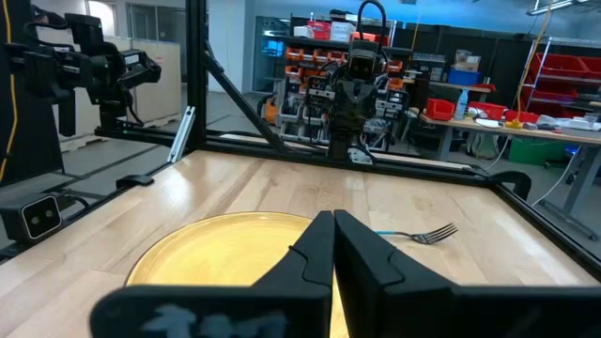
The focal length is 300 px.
[request] Looking at the image, is the yellow plate seen at (x=222, y=252) situated on the gripper's left or right?
[reply] left
[request] Ignoring left-right and up-down, how far ahead of the fingers along the gripper's pointing direction is the yellow plate seen at (x=222, y=252) in metres?
[reply] 0.22 m
